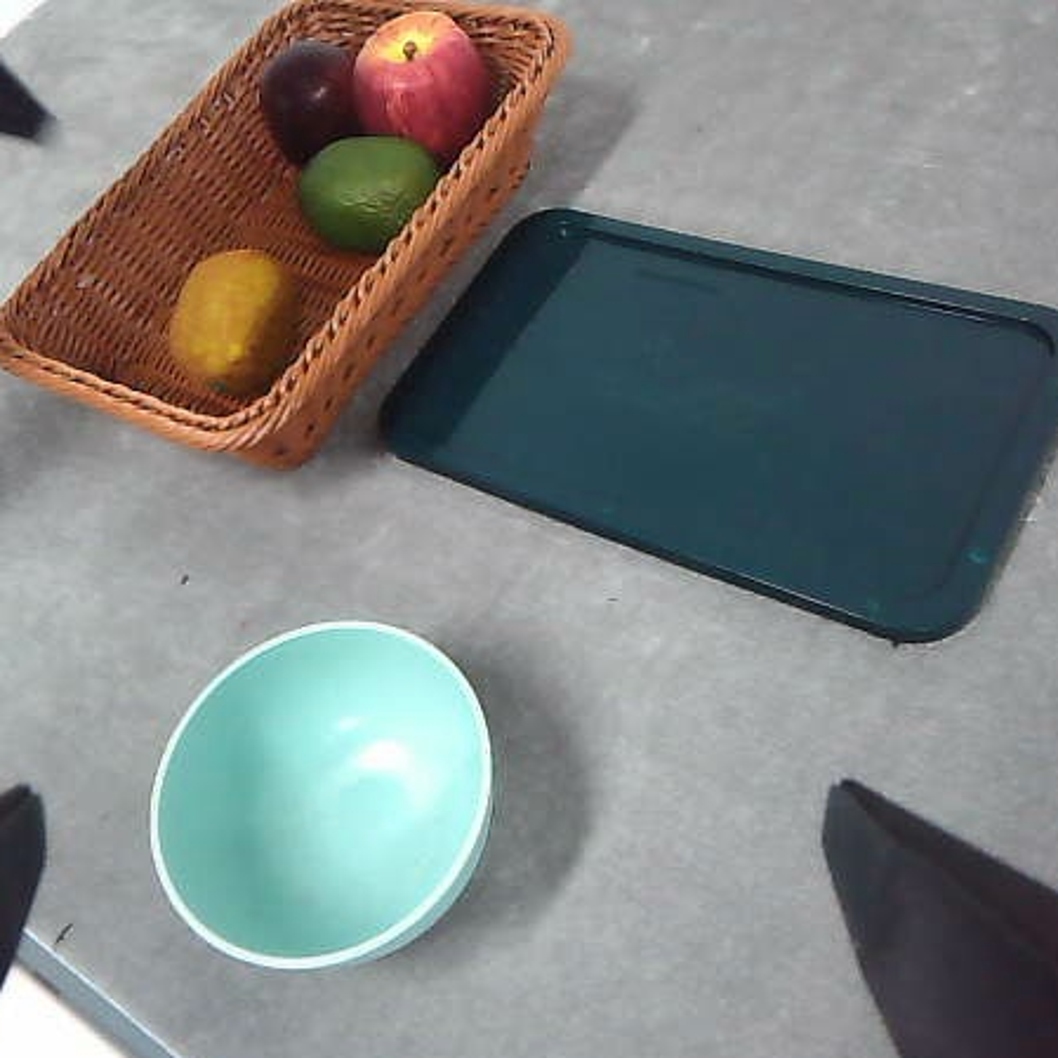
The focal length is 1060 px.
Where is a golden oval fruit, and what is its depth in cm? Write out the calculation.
Position in the image: (236, 319)
Opposite edges: (212, 389), (262, 252)
Size in pixels = √((262 - 212)² + (389 - 252)²) = 146 px
Real size ≈ 7.2 cm
Distance from the camera = focal length · real size / size in pixels = 1060 · 7.2 / 146 = 52.3 cm
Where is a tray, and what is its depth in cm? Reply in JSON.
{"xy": [736, 413], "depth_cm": 45.0}
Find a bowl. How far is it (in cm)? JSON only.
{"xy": [321, 792], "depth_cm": 41.1}
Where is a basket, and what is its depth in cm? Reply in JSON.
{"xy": [111, 262], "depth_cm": 56.2}
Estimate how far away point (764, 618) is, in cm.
40.1
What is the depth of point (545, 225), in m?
0.54
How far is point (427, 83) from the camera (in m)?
0.52
